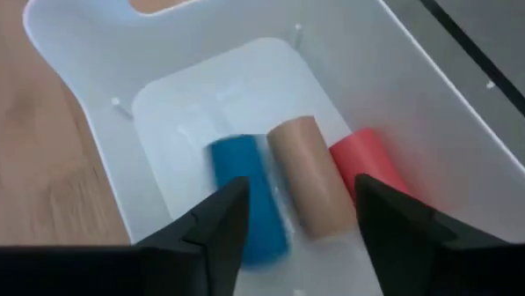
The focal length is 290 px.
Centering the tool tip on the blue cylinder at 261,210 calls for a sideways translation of 1.6cm to the left.
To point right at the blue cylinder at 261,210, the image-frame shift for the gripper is down.
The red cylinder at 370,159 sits 5.6cm from the gripper's fingertips.
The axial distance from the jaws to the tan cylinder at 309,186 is 3.0cm.
